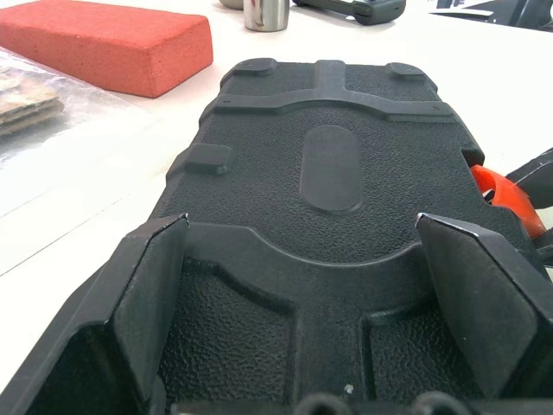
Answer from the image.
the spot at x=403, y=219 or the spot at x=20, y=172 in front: spot at x=403, y=219
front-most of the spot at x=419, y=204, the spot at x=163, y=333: spot at x=163, y=333
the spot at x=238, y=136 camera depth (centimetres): 14.8
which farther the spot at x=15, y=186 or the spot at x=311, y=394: spot at x=15, y=186
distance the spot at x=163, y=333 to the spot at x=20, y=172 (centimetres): 20.3
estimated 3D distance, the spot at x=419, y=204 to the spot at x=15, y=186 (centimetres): 22.8
